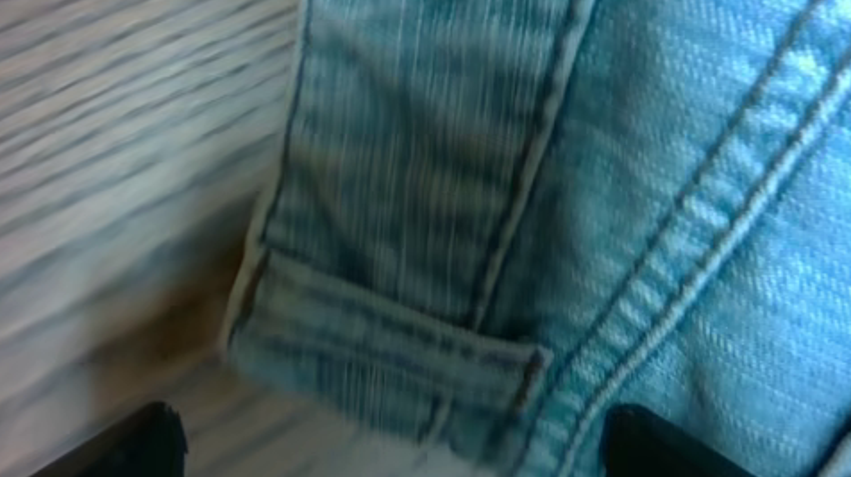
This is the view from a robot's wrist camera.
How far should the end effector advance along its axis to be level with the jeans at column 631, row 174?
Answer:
3.5 cm
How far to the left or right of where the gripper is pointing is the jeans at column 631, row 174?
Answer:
4.6 cm right
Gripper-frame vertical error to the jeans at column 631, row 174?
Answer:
3.3 cm up
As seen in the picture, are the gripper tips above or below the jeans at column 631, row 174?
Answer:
below
